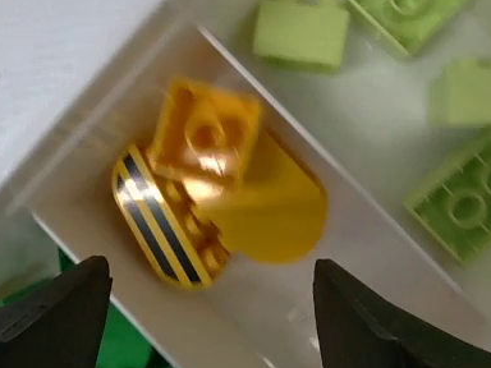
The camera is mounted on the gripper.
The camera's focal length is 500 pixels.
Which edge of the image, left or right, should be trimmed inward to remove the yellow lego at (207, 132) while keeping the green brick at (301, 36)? left
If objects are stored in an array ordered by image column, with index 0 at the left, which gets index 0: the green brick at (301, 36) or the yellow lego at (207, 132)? the yellow lego
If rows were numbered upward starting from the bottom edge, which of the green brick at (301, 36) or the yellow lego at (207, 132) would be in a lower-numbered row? the yellow lego
